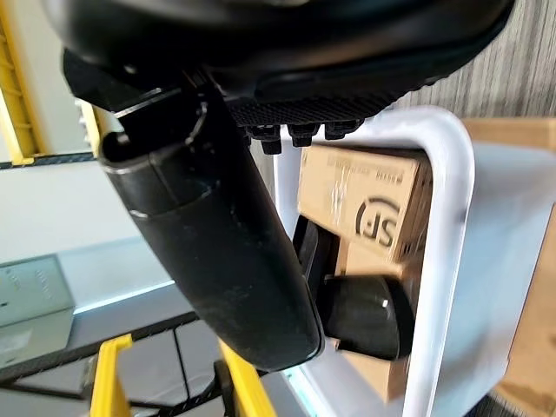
Which object, point (173, 273) or point (382, 33), has more distance to the camera? point (173, 273)
Which object, point (219, 275) or point (262, 362), has more distance to the camera? point (262, 362)
Which object, point (284, 326) or point (105, 96), has more distance to the camera? point (284, 326)
Please give distance of point (284, 326) from point (173, 273). [cm] Just the number. 3.7
Can you tell how far point (182, 254) is from the camera? [cm] Just the number. 6.4
Determine the distance from point (262, 362) to point (105, 96). [cm] Just the number. 8.8
